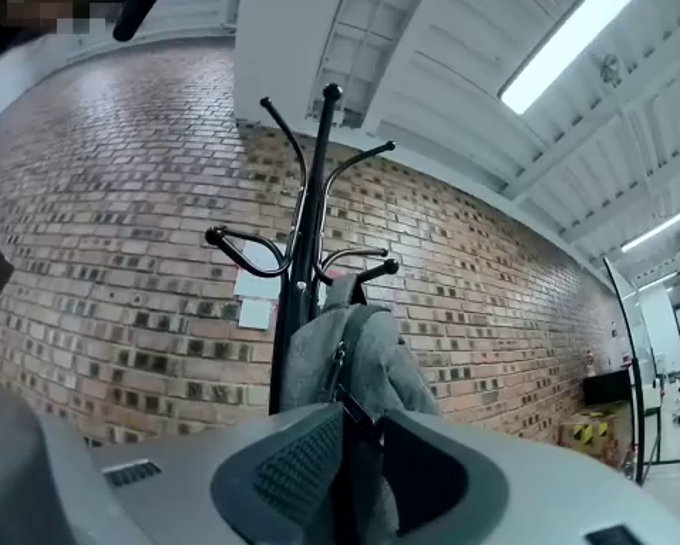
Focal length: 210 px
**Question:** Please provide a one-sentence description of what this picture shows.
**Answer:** A wide-angle view past a gripper shows a grey bag hanging on a black coat stand in front of a brick wall, beneath a white ceiling with bright strip lights.

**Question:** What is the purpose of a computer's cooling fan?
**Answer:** A cooling fan moves air through the computer to carry heat away from its components.

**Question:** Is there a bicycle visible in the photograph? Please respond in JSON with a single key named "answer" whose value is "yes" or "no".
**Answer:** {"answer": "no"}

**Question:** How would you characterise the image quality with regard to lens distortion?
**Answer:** Noticeable wide-angle distortion.

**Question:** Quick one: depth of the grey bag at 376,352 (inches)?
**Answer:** 4.8 inches

